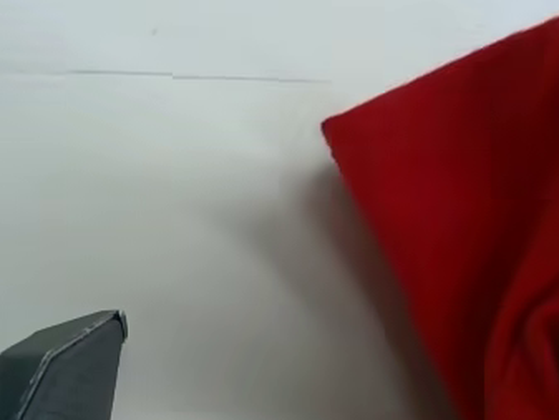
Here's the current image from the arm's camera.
The z-distance from the camera to the point at [546, 63] is 0.103 metres.
Looking through the camera, the point at [536, 60] is about 0.104 metres away.
From the lens, the point at [106, 67] is about 0.135 metres away.
